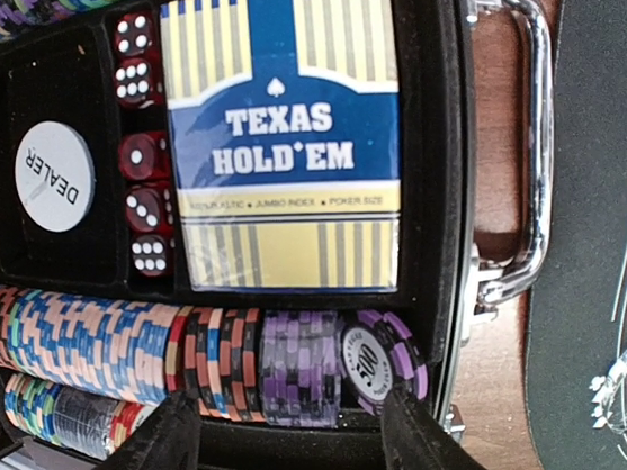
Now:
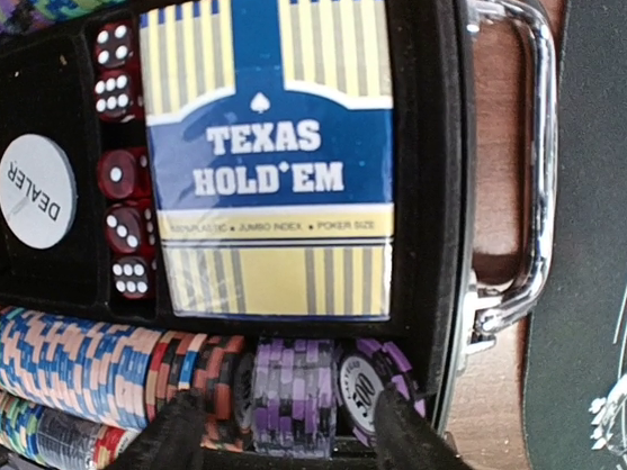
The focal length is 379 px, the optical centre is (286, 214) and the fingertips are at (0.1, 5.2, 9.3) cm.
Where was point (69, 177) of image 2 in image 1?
[87, 161]
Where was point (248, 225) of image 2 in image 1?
[264, 201]
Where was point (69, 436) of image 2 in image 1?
[85, 415]
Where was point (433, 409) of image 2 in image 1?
[439, 382]
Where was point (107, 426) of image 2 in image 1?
[125, 402]
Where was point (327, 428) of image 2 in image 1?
[331, 396]
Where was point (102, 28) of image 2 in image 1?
[122, 19]
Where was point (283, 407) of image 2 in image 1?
[290, 376]
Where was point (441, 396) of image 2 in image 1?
[446, 368]
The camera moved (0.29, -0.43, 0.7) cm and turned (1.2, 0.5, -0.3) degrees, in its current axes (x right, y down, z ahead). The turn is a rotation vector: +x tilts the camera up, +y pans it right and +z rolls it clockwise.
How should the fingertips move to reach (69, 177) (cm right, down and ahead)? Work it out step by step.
Match in image 1: (87, 161)
Lens distortion: too large to triangulate
Estimated depth ≈ 12.7 cm
Right of the camera ≈ -8.2 cm
Down from the camera ≈ -1.4 cm
Offset = (right, down, depth) − fingertips = (-8.2, -1.4, 12.7) − (0.1, 5.2, 9.3) = (-8.3, -6.6, 3.4) cm
Between the fingers? no
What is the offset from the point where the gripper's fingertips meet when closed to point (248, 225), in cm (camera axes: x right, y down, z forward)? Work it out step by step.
Match in image 1: (264, 201)
Lens distortion: small
Corrected for the turn = (264, 201) rotated by (-1.2, -0.5, 0.3) degrees = (261, 209)
Parallax in y = 209 − 225 = -16 px
Pixels from centre = 209 − 214 = -5 px
Depth = (focal length × move down − pixels from centre × move ahead) ÷ parallax = (379 × (-0.43) − (-5) × 0.7) ÷ (-16) = (-162.97 − (-3.5)) ÷ (-16) = -159.47 ÷ (-16) = 10.0 cm
Right of the camera = (x − centre x) × depth ÷ focal length = (248 − 286) × 10.0 ÷ 379 = -1.0 cm
Down from the camera = (y − centre y) × depth ÷ focal length = (225 − 214) × 10.0 ÷ 379 = 0.3 cm
Offset = (right, down, depth) − fingertips = (-1.0, 0.3, 10.0) − (0.1, 5.2, 9.3) = (-1.1, -4.9, 0.7) cm
Between the fingers? no
